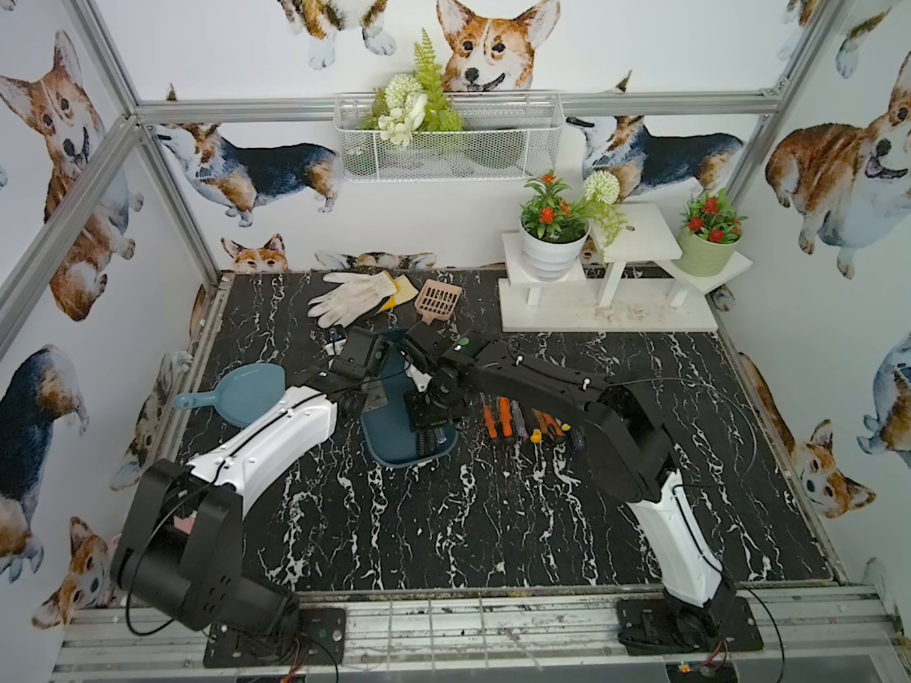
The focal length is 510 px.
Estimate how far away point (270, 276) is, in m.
1.243
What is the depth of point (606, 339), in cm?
111.3
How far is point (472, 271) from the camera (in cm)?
124.0
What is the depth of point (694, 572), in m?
0.627
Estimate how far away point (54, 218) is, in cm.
73.3
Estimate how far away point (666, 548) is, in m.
0.623
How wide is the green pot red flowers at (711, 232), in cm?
9.8
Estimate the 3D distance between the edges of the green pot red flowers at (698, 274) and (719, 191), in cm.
16.5
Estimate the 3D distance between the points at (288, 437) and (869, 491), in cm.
89.0
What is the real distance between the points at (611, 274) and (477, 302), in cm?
30.2
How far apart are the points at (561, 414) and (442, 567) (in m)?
0.386
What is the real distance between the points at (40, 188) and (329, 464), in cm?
61.9
